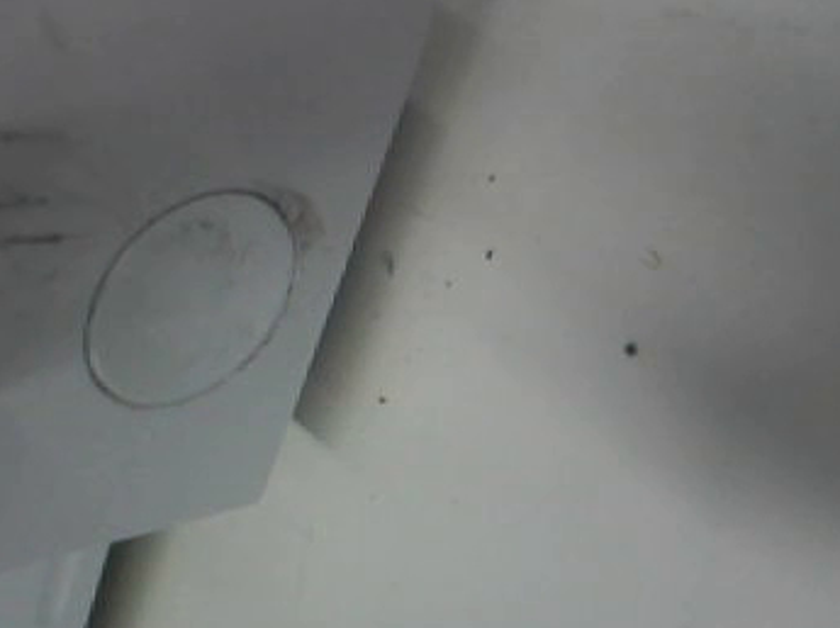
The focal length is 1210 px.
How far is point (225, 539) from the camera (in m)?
0.25
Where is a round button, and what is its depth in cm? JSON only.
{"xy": [191, 298], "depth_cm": 17.1}
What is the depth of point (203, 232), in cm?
16.4
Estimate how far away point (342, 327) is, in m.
0.22
